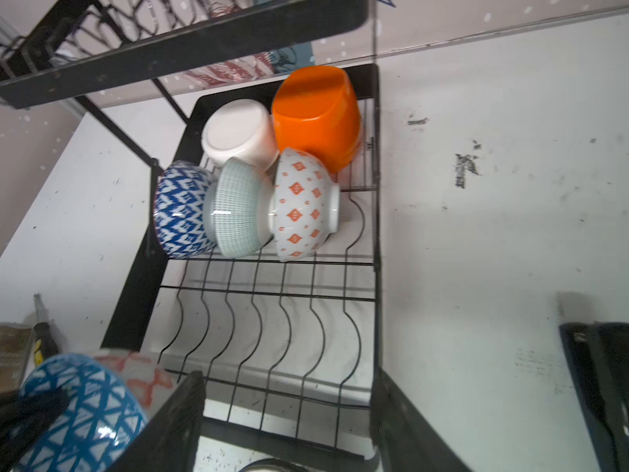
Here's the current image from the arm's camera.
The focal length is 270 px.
**Question:** Sliding the camera sideways to get the blue bowl at column 184, row 184 out of the shot quickest, which way should it move, left or right?
**Answer:** right

**Question:** Suppose the image is mirrored so that its left and right trade places. Is the blue bowl at column 184, row 184 then on the left or right side?
**Answer:** right

